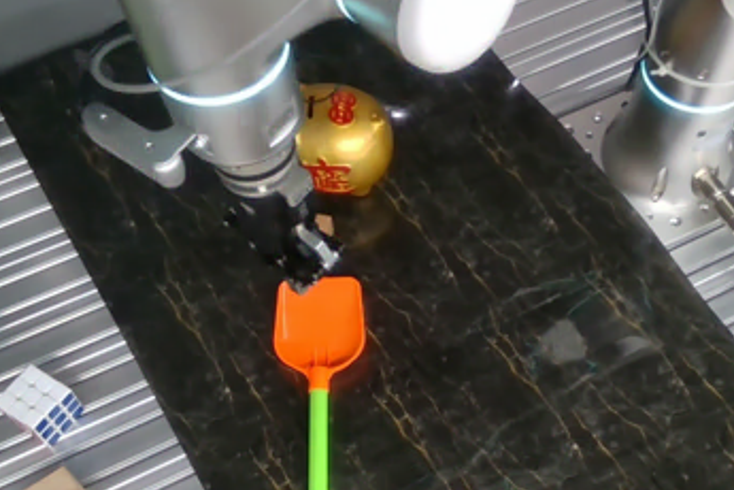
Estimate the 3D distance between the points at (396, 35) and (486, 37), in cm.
6.3
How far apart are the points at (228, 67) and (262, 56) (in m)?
0.026
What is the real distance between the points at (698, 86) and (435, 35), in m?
0.528
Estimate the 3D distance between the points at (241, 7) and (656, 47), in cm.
57.3
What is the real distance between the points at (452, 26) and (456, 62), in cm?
3.5
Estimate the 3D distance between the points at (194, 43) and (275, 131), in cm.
11.0
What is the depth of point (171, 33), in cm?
61.8
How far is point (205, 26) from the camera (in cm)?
61.6
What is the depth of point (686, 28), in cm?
99.9
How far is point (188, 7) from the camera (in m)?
0.600
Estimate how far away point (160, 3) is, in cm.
59.6
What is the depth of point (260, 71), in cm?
67.1
